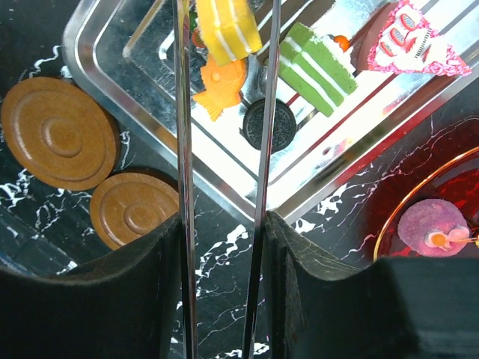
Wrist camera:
To push the pink sweet at (428, 216) away from the gripper, which side of it should your hand go on, left or right, as seen from the camera?
=> left
If an object sitting exactly at the photo's centre swapped places with the pink sweet at (428, 216), which way would that object move, right or left?
=> right
